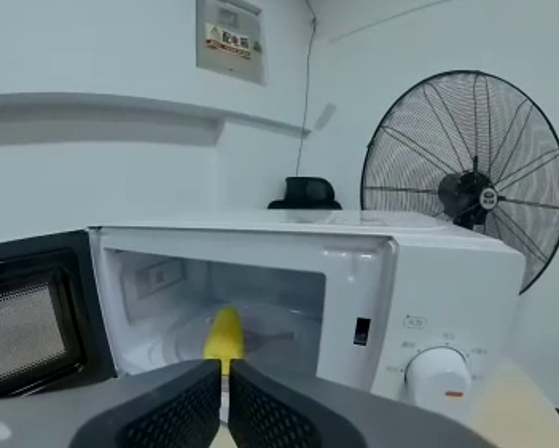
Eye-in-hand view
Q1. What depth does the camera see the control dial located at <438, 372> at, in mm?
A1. 121mm

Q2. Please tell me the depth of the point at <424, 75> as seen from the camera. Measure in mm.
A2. 1158mm

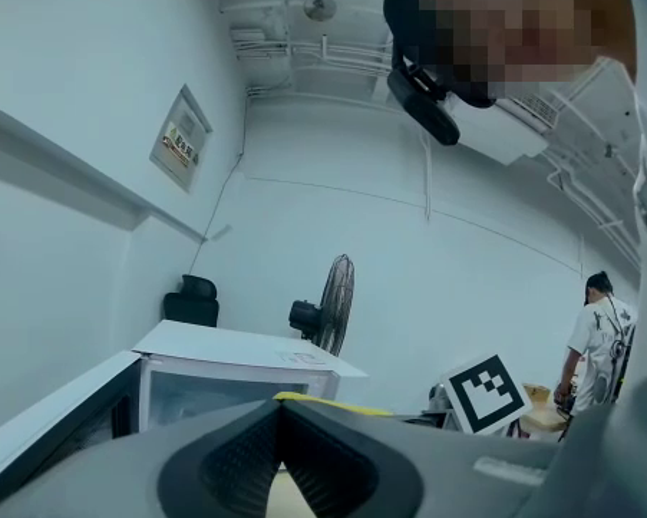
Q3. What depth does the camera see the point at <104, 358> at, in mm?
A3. 713mm

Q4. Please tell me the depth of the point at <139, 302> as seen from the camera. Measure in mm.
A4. 939mm

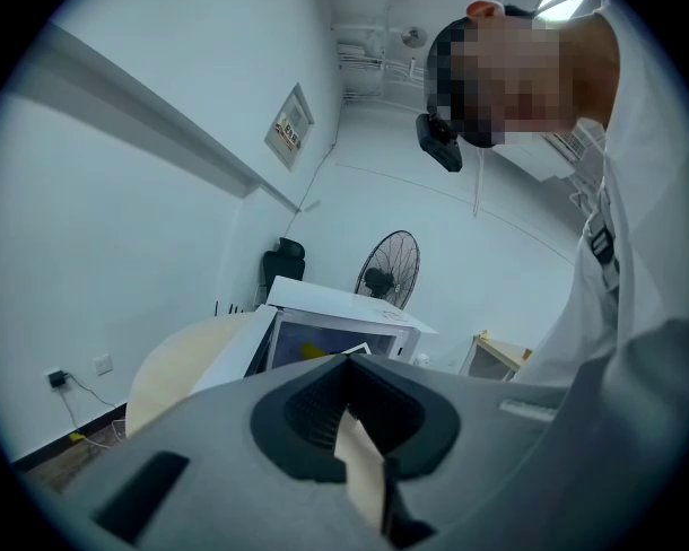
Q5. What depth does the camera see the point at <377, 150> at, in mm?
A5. 1602mm

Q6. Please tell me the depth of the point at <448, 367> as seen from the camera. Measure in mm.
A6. 1681mm

